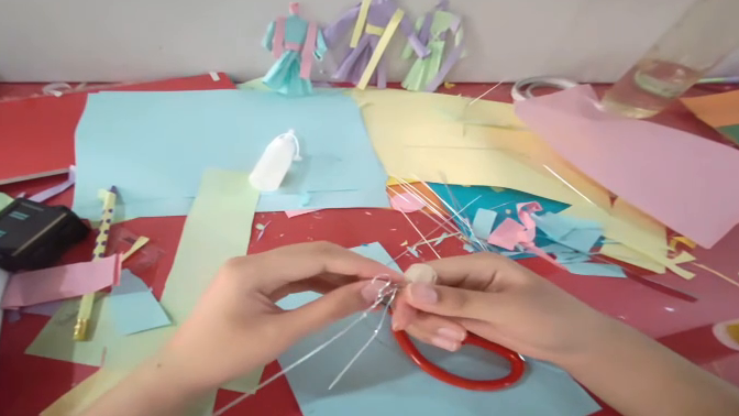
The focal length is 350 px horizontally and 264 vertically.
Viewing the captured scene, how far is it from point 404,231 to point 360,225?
0.132ft

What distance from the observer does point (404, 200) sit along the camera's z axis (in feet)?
1.178

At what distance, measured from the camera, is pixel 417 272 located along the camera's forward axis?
0.626 feet

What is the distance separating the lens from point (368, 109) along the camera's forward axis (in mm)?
468

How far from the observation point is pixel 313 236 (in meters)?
0.310

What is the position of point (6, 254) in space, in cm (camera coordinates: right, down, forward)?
(-26.3, 4.1, 21.6)

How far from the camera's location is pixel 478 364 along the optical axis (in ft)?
0.784

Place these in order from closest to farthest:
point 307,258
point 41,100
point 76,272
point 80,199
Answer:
1. point 307,258
2. point 76,272
3. point 80,199
4. point 41,100

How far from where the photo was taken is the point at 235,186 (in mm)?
338

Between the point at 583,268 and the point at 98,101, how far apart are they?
1.731ft

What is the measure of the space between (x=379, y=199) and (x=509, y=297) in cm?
19.5

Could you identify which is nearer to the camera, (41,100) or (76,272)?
(76,272)

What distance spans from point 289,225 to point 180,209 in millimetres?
102

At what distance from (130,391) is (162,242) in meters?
0.174

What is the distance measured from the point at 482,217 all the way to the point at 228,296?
26.6 cm

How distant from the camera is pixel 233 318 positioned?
0.481ft

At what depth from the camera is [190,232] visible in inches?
11.42

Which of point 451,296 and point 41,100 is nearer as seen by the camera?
point 451,296

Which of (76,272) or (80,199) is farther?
(80,199)

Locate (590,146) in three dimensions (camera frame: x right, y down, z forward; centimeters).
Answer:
(24.7, -8.7, 48.2)

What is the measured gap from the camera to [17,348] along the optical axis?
7.64 inches

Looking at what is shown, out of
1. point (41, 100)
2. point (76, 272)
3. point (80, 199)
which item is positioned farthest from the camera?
point (41, 100)

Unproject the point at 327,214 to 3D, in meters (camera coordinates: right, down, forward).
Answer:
(-0.040, 0.008, 0.334)
